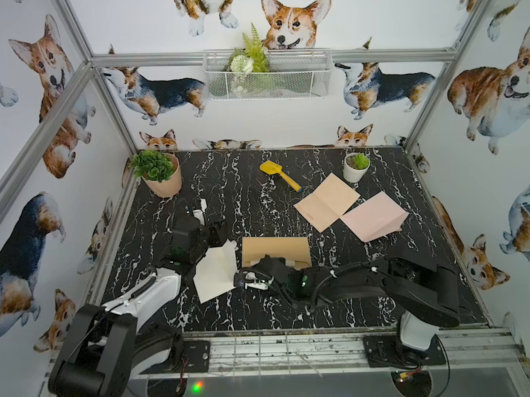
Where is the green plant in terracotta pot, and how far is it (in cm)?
(160, 172), 96.0 cm
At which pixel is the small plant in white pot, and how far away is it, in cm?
(355, 164), 106.1 cm
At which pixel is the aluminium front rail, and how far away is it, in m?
(275, 354), 0.766 m
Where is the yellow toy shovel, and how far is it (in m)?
(271, 168), 1.151 m
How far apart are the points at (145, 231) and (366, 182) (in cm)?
84.3
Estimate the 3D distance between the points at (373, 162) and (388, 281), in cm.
80.1
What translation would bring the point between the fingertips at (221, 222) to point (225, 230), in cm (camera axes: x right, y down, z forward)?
1.9, 1.7, -4.6
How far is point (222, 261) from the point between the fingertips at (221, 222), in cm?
13.9
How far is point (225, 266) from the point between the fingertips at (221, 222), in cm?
14.2
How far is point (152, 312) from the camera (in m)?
0.535
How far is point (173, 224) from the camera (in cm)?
67.2
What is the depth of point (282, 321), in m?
0.812
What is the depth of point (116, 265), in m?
0.917
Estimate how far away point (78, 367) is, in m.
0.415
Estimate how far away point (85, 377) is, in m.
0.407
